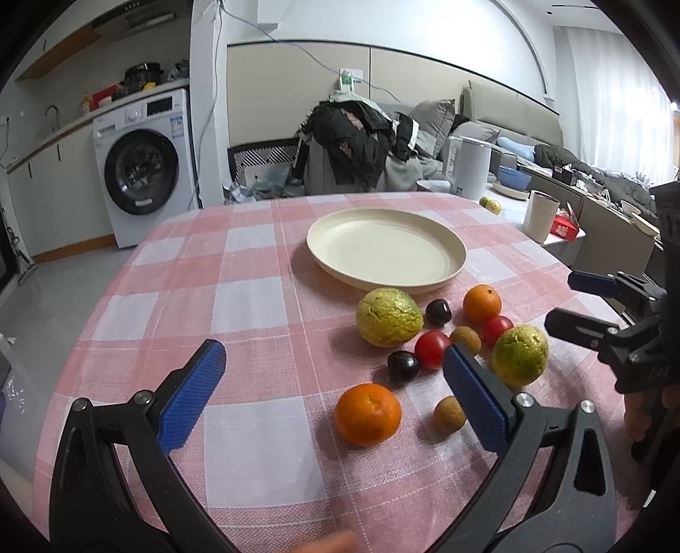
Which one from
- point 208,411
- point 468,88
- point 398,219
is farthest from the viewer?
point 468,88

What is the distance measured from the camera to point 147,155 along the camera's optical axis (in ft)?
3.588

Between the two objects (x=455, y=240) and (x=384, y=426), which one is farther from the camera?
(x=455, y=240)

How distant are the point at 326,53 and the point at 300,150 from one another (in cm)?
85.1

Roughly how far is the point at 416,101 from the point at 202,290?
2154mm

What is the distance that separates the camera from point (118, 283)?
10.50 inches

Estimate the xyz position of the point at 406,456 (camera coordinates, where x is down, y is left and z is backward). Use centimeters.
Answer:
(12.2, -4.7, -12.9)

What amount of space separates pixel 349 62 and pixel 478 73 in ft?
4.269

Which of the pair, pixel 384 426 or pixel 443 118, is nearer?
pixel 384 426

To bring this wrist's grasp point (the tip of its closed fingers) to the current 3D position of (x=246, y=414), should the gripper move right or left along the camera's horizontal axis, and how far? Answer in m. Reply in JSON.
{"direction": "left", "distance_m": 0.060}

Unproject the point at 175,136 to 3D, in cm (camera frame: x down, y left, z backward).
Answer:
(-65.1, 79.7, -102.6)

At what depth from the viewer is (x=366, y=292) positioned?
0.271 m

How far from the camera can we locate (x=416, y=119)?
1448 mm

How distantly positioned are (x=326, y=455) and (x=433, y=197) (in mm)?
546

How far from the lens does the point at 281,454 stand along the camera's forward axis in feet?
0.433

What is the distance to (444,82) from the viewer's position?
1.668m

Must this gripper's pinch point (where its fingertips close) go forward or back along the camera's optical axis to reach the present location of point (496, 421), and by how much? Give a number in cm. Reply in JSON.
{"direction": "back", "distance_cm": 7.4}

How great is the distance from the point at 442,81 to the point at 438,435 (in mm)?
2416

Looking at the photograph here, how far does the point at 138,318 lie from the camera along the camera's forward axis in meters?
0.220

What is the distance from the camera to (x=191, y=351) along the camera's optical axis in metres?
0.197

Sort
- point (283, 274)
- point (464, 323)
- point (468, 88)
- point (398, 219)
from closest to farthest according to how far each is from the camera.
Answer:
point (464, 323) → point (283, 274) → point (398, 219) → point (468, 88)

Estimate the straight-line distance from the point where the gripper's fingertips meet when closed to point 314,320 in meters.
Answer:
0.109

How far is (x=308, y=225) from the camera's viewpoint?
0.408 metres

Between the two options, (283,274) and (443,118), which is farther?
(443,118)

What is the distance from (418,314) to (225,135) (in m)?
1.699

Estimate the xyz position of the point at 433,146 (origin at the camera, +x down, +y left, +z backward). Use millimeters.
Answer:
(-708, -601, -1364)

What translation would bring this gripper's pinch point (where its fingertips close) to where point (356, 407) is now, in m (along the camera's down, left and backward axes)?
(0.048, -0.014, -0.005)
